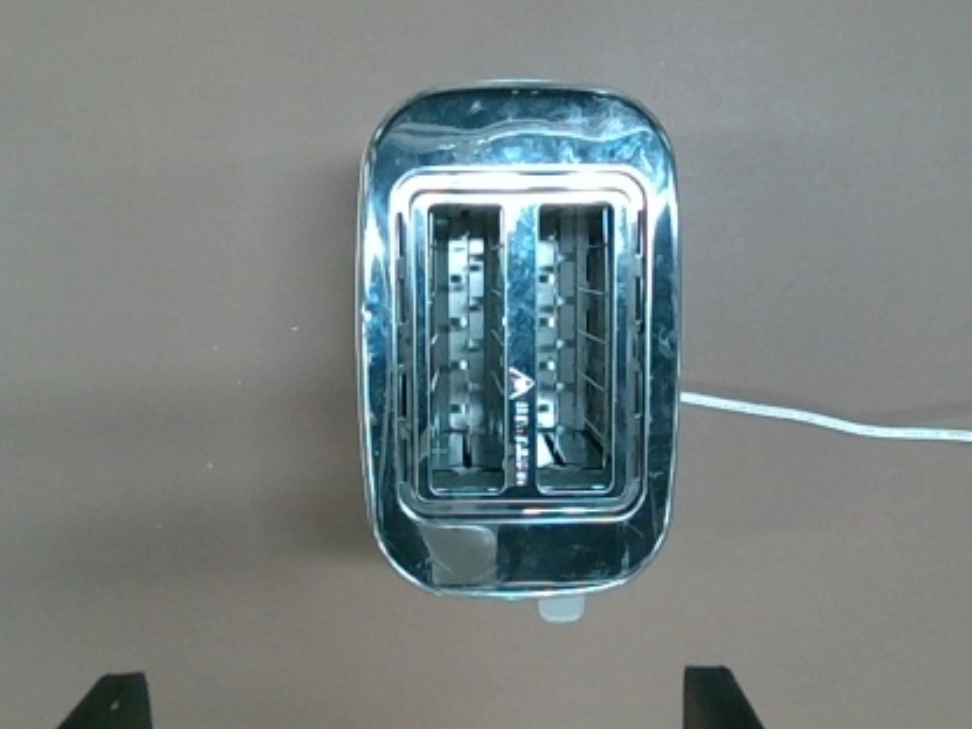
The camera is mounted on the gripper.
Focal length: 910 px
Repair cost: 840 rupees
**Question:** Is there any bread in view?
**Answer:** No, there is no bread in view.

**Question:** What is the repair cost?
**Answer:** 840 rupees

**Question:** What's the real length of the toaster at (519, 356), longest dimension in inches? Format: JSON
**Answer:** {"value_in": 9.6}

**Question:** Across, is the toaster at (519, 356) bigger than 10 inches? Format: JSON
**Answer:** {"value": false}

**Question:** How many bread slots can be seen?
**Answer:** There are two bread slots.

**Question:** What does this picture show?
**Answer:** A shiny metal toaster with a pale cord sits on a plain brownish-grey surface, seen from above, with two dark gripper tips at the bottom edge.

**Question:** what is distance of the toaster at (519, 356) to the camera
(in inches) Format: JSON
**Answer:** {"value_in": 17.0}

